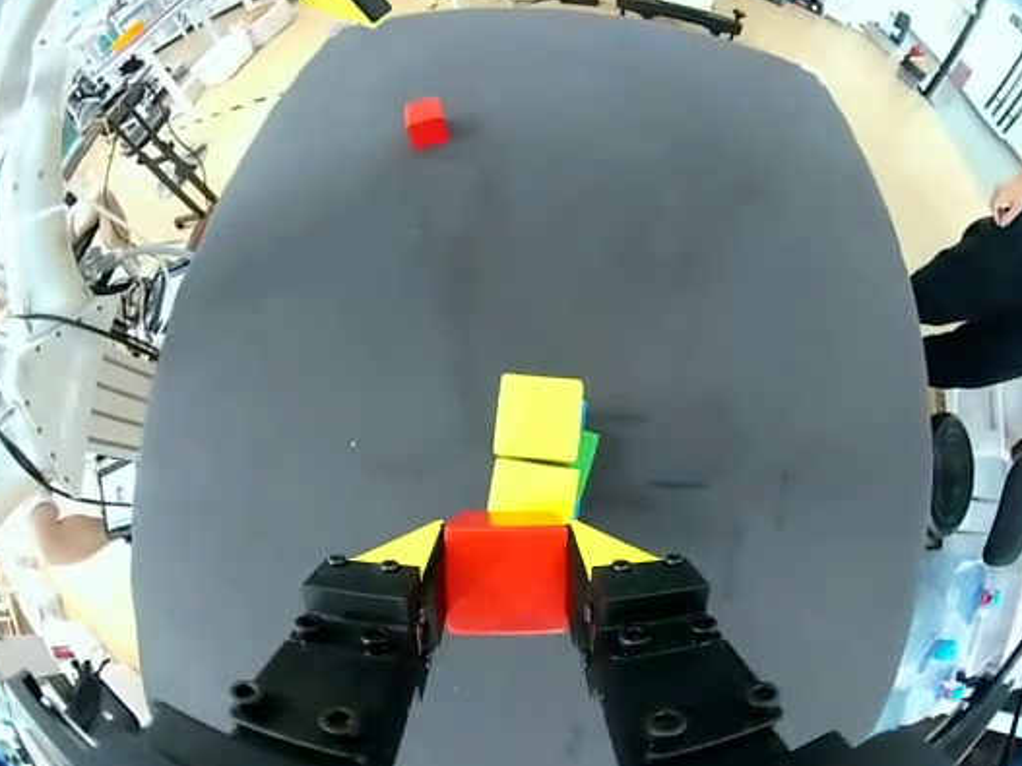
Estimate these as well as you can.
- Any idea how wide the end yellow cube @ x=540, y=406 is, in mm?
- 30 mm
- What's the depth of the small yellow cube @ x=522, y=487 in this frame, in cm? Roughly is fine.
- 14 cm
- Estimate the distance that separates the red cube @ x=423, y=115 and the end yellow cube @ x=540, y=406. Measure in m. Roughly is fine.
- 0.26 m
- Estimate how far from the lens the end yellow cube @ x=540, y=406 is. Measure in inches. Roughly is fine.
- 6 in
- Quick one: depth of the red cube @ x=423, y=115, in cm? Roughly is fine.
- 27 cm
